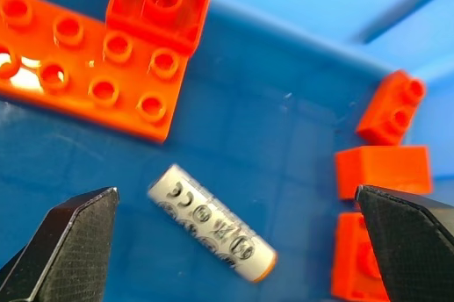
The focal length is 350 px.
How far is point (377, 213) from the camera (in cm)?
9.3
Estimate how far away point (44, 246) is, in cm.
6.6
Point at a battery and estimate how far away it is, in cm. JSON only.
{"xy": [211, 223], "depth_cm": 11.8}
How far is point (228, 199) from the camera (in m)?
0.127
